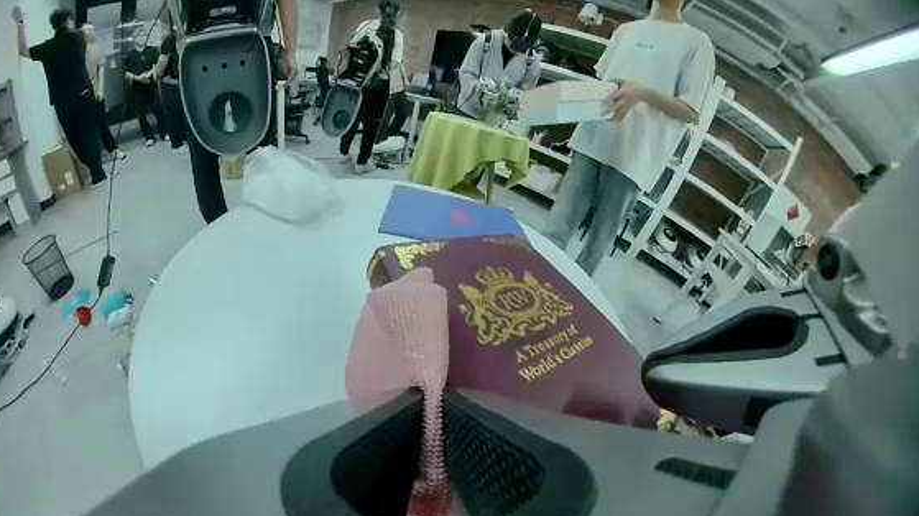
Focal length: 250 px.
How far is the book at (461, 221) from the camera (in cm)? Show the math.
Real size ≈ 20.3 cm
Endpoints: (387, 207), (523, 233)
Size in pixels = sqrt((523 - 387)^2 + (233 - 207)^2) = 138 px
Distance = focal length * real size / size in pixels = 250 * 20.3 / 138 = 36.8 cm
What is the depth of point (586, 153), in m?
0.91
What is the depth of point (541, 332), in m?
0.16
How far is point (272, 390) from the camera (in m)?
0.13
